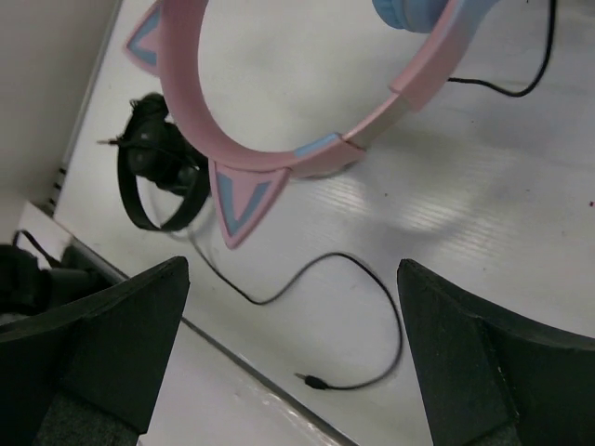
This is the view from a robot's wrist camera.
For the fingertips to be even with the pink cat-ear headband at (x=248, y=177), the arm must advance 0.05 m.
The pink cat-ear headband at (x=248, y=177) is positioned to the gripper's left.
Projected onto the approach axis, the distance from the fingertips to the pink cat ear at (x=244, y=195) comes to 0.04 m.
